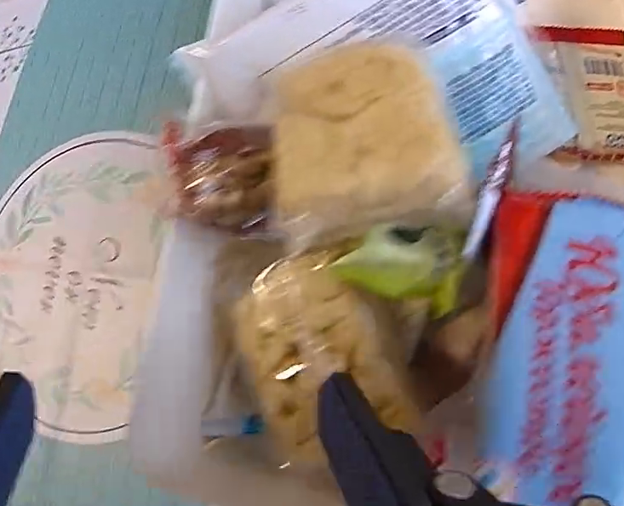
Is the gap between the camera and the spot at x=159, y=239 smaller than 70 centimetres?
yes

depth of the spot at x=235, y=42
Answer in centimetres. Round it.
20 centimetres

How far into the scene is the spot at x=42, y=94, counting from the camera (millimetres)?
347 millimetres

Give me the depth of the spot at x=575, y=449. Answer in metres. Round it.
0.12 metres

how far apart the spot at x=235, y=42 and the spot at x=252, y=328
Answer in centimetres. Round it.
12 centimetres

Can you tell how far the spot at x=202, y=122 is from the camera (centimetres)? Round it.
20 centimetres

